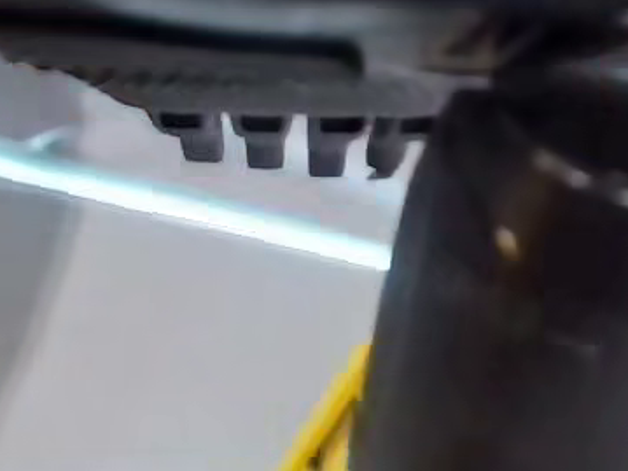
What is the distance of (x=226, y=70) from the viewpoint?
59mm

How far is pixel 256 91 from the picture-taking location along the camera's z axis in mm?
68

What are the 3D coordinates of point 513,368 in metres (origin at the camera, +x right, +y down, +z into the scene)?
(0.018, 0.012, 0.048)

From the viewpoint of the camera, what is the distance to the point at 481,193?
0.049m

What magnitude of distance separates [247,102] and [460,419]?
0.048m

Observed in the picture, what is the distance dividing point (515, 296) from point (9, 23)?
56 millimetres

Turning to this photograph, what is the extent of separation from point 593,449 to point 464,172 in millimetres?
27

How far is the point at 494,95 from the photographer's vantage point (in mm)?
52

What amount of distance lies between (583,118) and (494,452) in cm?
3.2

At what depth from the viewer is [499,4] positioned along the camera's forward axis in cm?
4.9

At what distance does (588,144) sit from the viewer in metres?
0.046

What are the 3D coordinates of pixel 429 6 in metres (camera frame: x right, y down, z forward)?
(0.011, -0.021, 0.049)

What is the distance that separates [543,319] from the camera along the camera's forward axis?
0.153ft

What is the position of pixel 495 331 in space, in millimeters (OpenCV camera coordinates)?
(17, 9, 49)

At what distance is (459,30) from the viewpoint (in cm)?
5.1

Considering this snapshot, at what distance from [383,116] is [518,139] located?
0.124ft

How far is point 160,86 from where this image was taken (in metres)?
0.065
